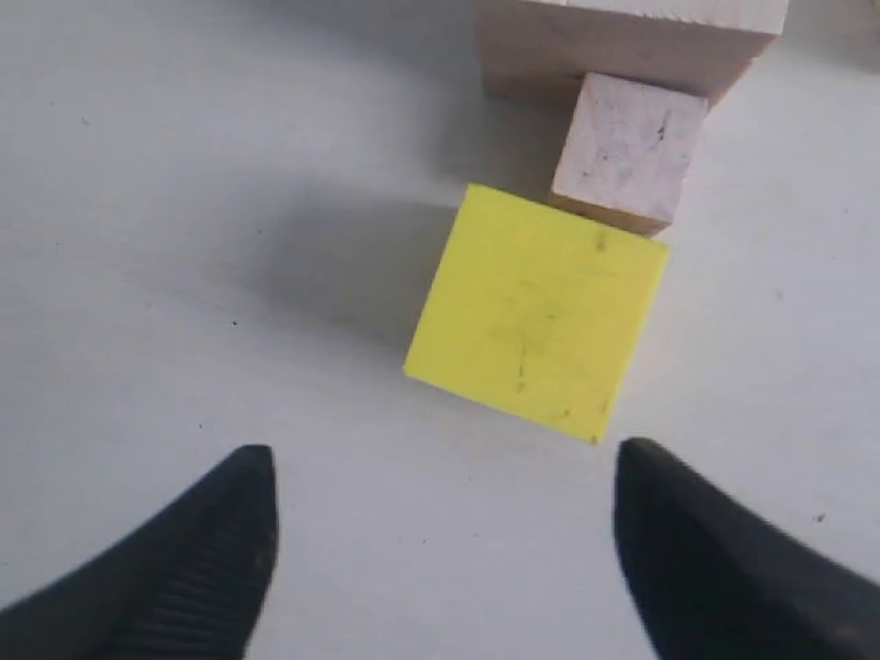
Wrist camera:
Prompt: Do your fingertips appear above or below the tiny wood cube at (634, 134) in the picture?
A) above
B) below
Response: B

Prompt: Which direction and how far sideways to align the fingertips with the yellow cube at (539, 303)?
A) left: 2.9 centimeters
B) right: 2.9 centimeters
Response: B

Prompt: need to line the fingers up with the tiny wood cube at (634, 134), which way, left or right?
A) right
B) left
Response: A

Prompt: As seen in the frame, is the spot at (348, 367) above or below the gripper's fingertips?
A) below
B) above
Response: B

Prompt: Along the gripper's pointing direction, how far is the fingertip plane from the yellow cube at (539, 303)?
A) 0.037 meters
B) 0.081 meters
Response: B

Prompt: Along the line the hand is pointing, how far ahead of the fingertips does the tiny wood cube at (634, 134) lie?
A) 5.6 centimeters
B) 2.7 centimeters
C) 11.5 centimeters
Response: C

